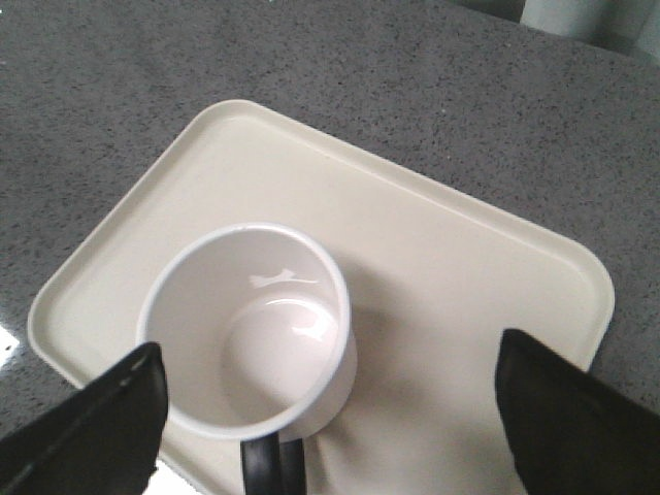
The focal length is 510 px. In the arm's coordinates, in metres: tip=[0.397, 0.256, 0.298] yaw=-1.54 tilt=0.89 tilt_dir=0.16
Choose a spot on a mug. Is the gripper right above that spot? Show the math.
Mug: pixel (245, 314)
Going straight down, the gripper lands at: (393, 460)
Offset right in the image: about -0.083 m
Offset up in the image: about 0.086 m
Image right, in the arm's axes = (cos(yaw), sin(yaw)) = (cos(-1.54), sin(-1.54)) = (0.031, -1.000)
Image up, in the arm's axes = (-sin(yaw), cos(yaw)) = (1.000, 0.031)
Move = offset right * image right + offset up * image up = -0.083 * (0.031, -1.000) + 0.086 * (1.000, 0.031) = (0.083, 0.086) m
Goal = tip + move = (0.397, 0.256) + (0.083, 0.086) = (0.480, 0.342) m
Distance to move = sqrt(0.083^2 + 0.086^2) = 0.120 m
Lined up (within 0.02 m)? 0.120 >= 0.02, so no
